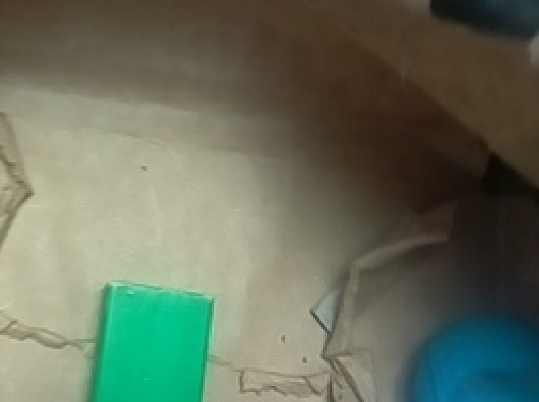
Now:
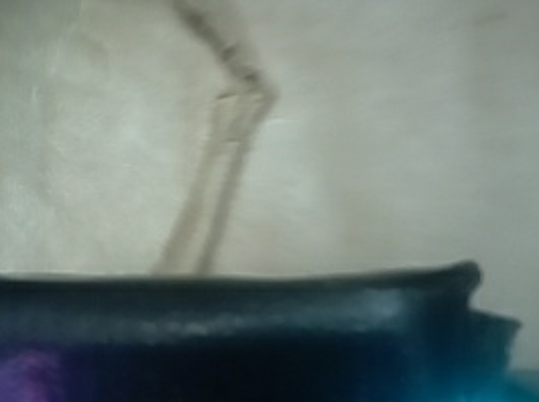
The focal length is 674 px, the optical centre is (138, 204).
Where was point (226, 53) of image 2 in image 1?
[9, 167]
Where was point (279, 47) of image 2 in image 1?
[38, 168]
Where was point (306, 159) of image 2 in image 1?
[44, 226]
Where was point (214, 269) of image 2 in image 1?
out of view
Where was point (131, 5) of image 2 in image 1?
out of view
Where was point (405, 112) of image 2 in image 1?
[96, 209]
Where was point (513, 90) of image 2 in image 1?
[149, 204]
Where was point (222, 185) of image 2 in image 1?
[0, 235]
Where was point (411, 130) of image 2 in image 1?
[98, 218]
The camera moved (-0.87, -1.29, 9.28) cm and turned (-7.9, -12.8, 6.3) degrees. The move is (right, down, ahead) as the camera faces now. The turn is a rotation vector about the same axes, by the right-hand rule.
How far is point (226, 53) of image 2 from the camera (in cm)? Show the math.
Match in image 1: (9, 167)
Lens distortion: small
Corrected for the turn = (9, 167) rotated by (7.9, 12.8, -6.3) degrees = (152, 80)
Parallax in x = 152 - 226 = -74 px
Pixels from centre = 152 - 138 = 14 px
Depth = (focal length × move right - pixels from centre × move ahead) / parallax = (674 × (-0.87) - 14 × 9.28) / (-74) = (-586.38 - 129.92) / (-74) = -716.3 / (-74) = 9.7 cm
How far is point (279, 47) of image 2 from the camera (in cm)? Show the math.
Match in image 1: (38, 168)
Lens distortion: small
Corrected for the turn = (38, 168) rotated by (7.9, 12.8, -6.3) degrees = (180, 77)
Parallax in x = 180 - 279 = -99 px
Pixels from centre = 180 - 138 = 42 px
Depth = (focal length × move right - pixels from centre × move ahead) / parallax = (674 × (-0.87) - 42 × 9.28) / (-99) = (-586.38 - 389.76) / (-99) = -976.14 / (-99) = 9.9 cm
